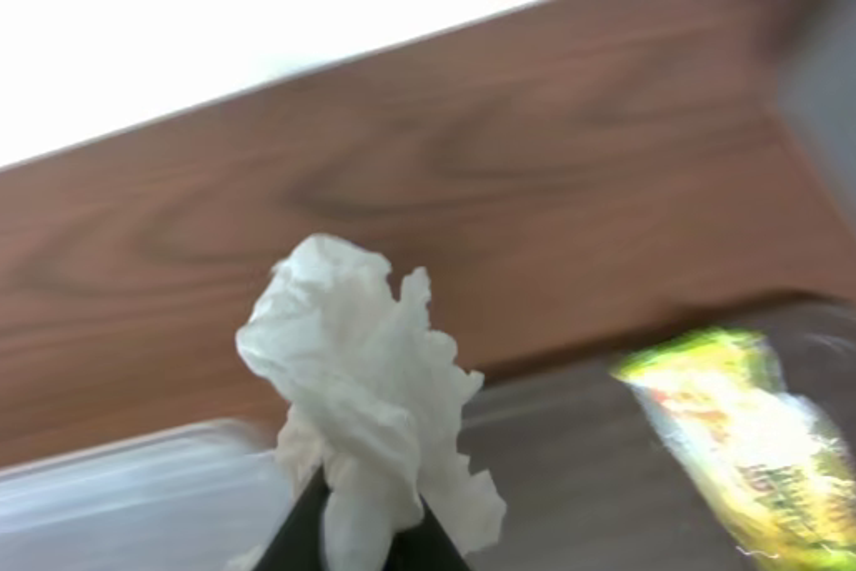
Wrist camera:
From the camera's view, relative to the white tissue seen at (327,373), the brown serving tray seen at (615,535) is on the right.
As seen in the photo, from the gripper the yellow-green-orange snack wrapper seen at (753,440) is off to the right.
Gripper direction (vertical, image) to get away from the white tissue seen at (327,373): down.
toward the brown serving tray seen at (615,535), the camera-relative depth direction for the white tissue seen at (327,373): farther
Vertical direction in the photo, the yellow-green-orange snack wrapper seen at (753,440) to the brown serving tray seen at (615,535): down.
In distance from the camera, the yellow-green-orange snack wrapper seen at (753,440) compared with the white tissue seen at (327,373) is farther.
